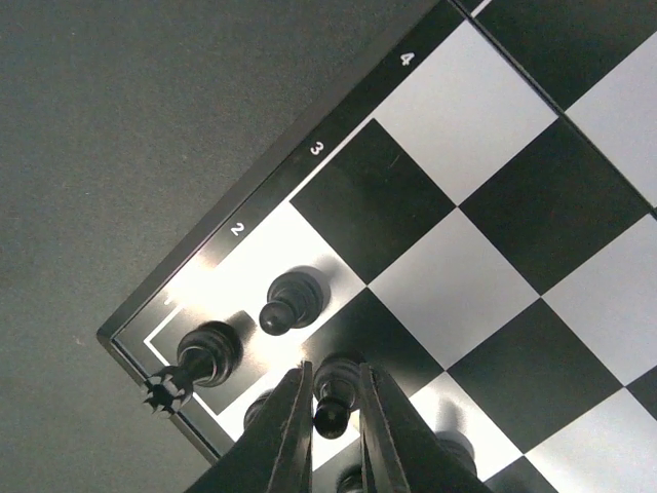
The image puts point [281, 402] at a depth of 2.8 inches.
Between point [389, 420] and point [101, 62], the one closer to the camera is point [389, 420].
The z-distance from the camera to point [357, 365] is 4.5 inches.
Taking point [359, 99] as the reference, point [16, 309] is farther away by 1.9 inches.
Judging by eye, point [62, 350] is 5.9 inches from the camera.
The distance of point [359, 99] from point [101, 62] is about 3.5 inches.
